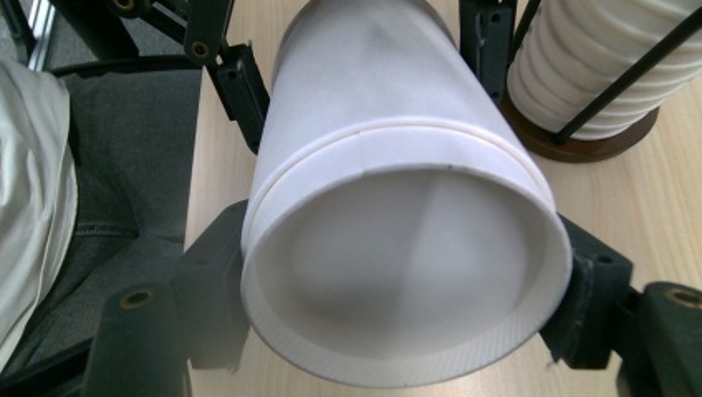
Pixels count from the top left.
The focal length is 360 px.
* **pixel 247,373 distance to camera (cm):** 20.8
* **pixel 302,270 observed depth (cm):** 7.6
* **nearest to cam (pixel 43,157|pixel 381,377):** pixel 381,377
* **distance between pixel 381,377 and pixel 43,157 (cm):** 33.8
